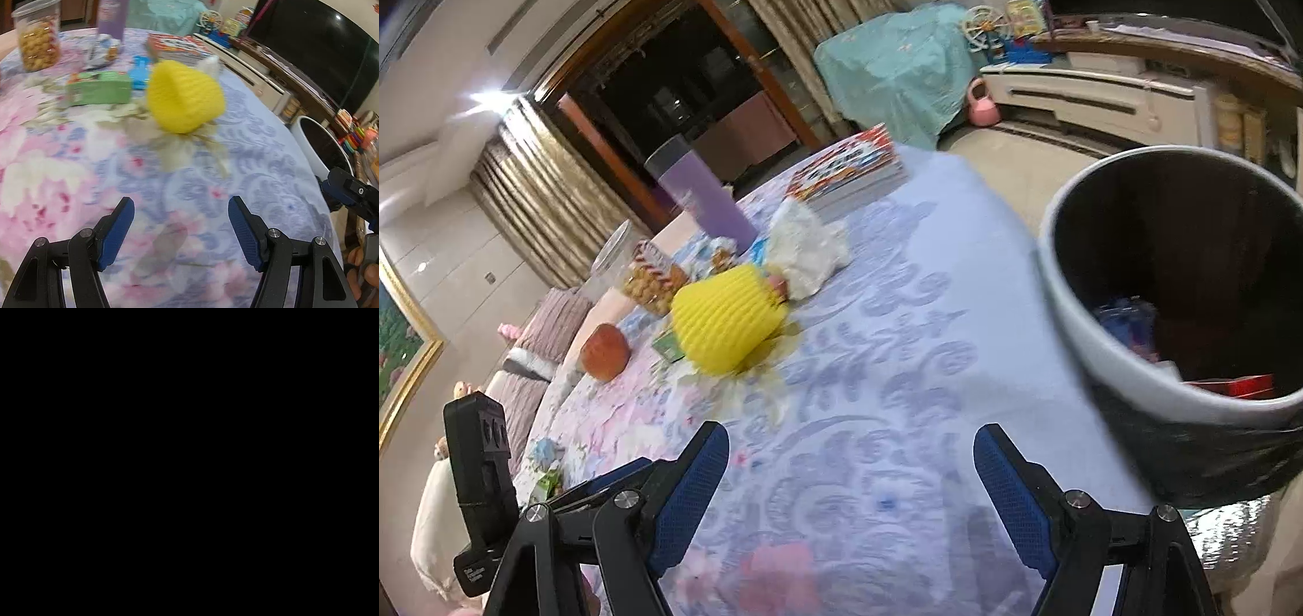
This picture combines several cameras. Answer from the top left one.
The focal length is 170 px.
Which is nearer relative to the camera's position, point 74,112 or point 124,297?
point 124,297

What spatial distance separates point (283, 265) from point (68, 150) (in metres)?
0.188

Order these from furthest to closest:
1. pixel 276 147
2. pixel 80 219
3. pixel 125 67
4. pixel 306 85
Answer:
1. pixel 306 85
2. pixel 125 67
3. pixel 276 147
4. pixel 80 219

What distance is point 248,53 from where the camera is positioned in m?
1.205

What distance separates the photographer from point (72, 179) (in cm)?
12.7

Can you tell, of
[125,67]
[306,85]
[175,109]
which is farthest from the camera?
[306,85]

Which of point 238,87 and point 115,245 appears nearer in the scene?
point 115,245

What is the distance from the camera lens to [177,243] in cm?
12.6

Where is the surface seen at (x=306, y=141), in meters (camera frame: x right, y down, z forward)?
(0.207, -0.021, 0.254)

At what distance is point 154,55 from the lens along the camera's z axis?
0.315 metres

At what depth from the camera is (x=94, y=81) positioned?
0.564ft

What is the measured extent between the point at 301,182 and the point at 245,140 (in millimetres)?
110

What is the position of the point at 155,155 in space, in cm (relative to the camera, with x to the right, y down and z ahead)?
(-3.4, 0.2, 17.0)

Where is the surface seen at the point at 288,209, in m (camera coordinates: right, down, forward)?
(0.124, 0.069, 0.181)

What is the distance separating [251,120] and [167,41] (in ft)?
0.935

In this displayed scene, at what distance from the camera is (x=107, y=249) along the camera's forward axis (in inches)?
2.57

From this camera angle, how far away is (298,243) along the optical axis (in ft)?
0.220

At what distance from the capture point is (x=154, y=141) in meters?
0.180

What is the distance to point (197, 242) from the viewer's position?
13.1 cm

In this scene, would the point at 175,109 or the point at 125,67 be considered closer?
the point at 175,109

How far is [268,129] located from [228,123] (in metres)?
0.078

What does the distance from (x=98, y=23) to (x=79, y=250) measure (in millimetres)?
374

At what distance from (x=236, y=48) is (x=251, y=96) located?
133.7 cm
